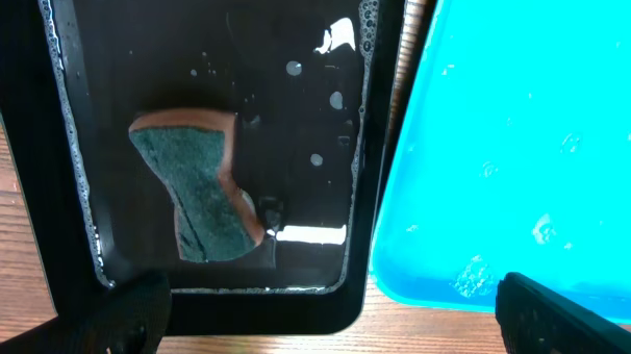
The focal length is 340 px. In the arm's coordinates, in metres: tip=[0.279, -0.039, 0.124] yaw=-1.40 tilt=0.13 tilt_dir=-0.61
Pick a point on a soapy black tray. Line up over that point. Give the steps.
Soapy black tray: at (313, 104)
Spot straight below the gripper: (314, 148)
Error right in the picture ≈ 0.000 m
Error up in the picture ≈ 0.028 m
Picture right, in the arm's axes = (cos(yaw), sin(yaw)) = (cos(-1.40), sin(-1.40)) = (0.170, -0.985)
Picture up, in the arm's axes = (-sin(yaw), cos(yaw)) = (0.985, 0.170)
Move = error right × picture right + error up × picture up = 0.000 × (0.170, -0.985) + 0.028 × (0.985, 0.170) = (0.028, 0.005) m
Goal = tip + move = (0.279, -0.039) + (0.028, 0.005) = (0.307, -0.034) m
Length of the move = √(0.028² + 0.005²) = 0.028 m
Lined up already (within 0.02 m)? 0.028 ≥ 0.02, so no
